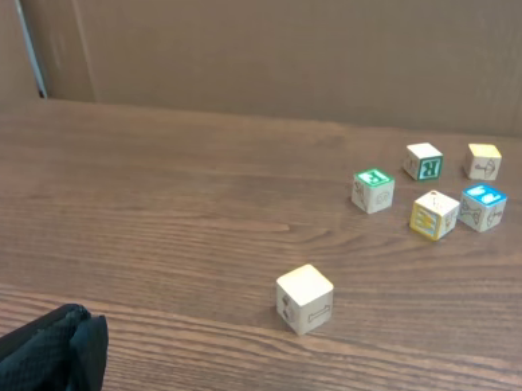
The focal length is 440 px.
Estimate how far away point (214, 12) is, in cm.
60.6
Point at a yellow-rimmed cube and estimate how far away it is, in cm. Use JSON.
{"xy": [482, 161], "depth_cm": 47.8}
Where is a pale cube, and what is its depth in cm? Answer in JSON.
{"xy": [303, 288], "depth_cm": 29.7}
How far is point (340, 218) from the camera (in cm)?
42.2
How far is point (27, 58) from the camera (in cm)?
69.0
